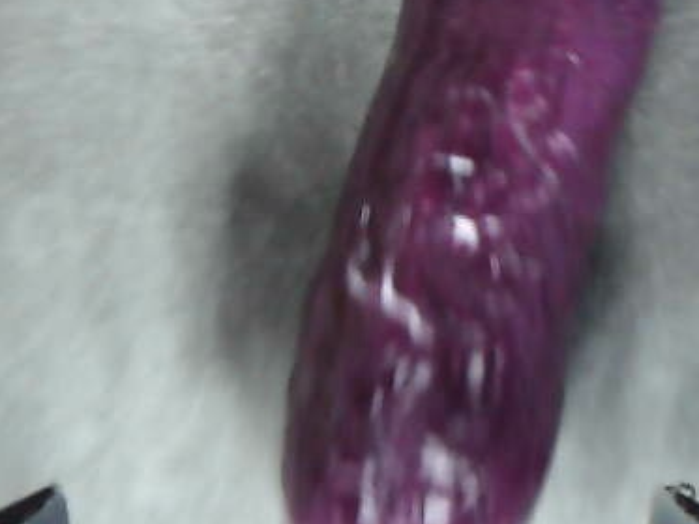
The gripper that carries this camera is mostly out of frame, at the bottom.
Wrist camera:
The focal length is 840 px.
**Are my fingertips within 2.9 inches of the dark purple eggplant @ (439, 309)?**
yes

